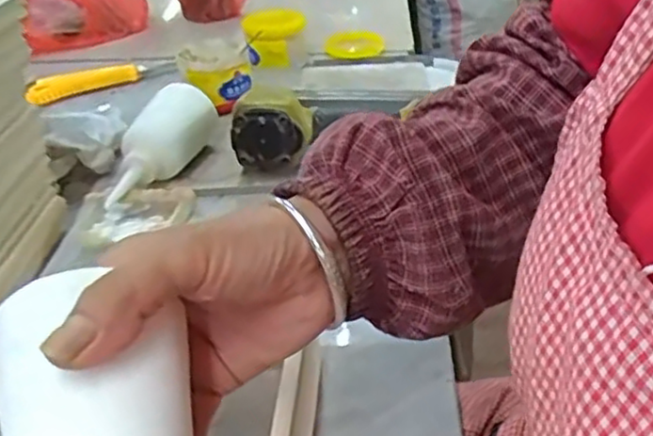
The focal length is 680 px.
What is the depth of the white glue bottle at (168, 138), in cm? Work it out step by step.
Endpoints: (104, 205), (210, 100)
Actual span ≈ 13.5 cm
Span in the image = √((210 - 104)² + (205 - 100)²) = 149 px
Distance from the camera = focal length × actual span / span in the image = 680 × 13.5 / 149 = 61.6 cm
